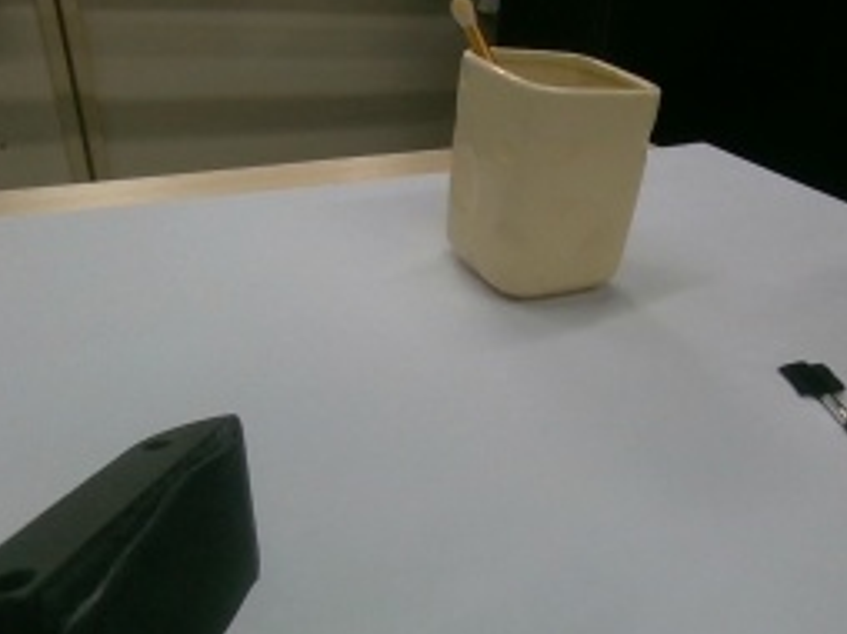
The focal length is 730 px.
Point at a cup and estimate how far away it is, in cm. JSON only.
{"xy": [558, 111], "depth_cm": 32.7}
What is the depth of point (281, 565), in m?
0.223
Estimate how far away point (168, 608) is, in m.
0.067
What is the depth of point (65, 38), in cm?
120.7
